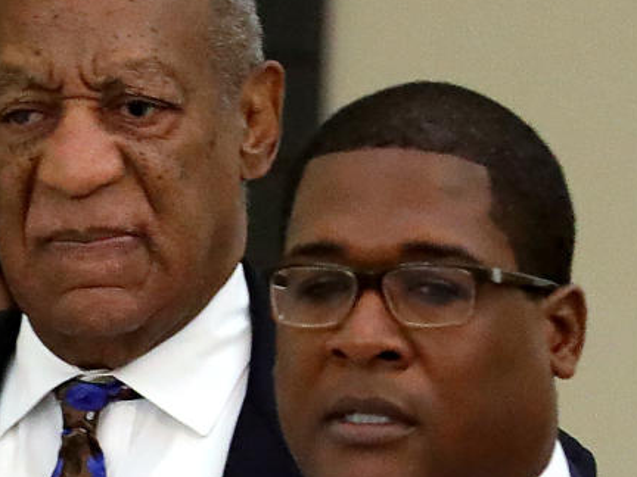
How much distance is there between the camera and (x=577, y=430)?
24.1 ft

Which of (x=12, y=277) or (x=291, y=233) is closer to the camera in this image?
(x=291, y=233)

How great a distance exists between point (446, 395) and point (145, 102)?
129 cm

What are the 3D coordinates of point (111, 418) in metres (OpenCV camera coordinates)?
(-0.21, 0.18, 5.40)

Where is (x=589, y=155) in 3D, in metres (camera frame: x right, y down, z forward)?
(0.37, -0.11, 7.31)

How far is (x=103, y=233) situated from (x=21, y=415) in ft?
1.05

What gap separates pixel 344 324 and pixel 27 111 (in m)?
1.28

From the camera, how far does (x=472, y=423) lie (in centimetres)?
402

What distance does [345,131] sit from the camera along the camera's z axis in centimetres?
418

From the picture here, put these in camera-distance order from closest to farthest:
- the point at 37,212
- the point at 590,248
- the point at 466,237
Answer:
the point at 466,237 → the point at 37,212 → the point at 590,248

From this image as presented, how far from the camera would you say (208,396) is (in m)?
5.40

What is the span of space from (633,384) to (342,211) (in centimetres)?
332

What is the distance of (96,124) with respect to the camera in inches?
205

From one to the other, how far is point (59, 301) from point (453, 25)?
7.19ft

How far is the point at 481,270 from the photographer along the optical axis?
13.2 ft

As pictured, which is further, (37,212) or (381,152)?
(37,212)

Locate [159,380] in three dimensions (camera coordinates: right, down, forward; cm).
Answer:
(-16, 14, 538)

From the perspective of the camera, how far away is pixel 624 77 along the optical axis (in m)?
7.33

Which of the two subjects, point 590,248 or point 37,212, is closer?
point 37,212

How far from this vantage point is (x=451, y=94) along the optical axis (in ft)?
13.7

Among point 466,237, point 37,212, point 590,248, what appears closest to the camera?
point 466,237

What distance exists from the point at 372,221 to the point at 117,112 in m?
1.22

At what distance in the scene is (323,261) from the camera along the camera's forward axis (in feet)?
13.4
